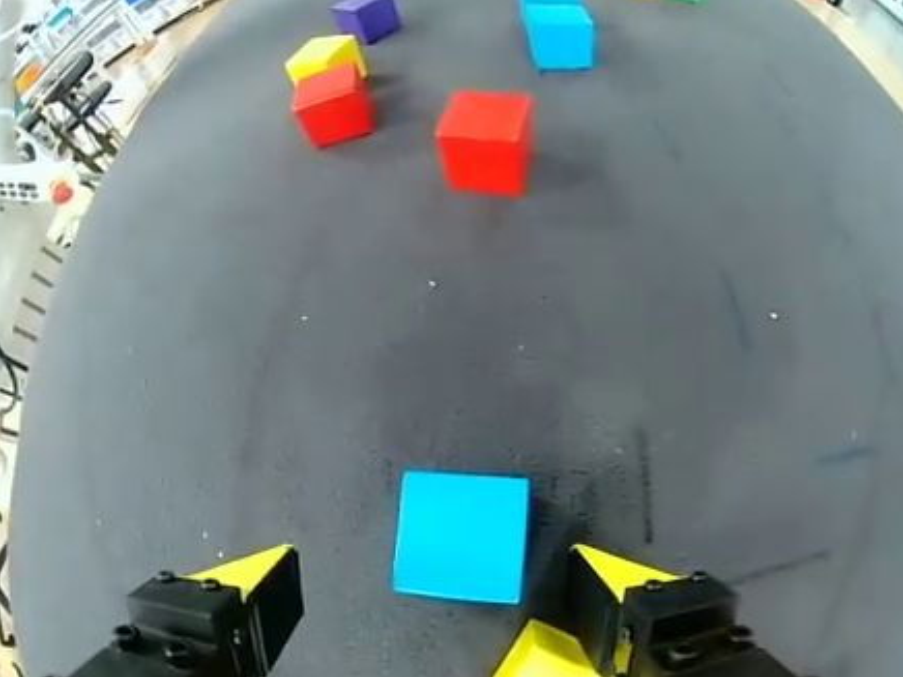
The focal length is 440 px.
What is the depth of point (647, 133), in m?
0.156
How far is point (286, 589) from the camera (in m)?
0.090
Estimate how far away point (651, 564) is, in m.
0.112
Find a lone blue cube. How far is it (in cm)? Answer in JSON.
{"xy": [462, 537], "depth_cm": 9.4}
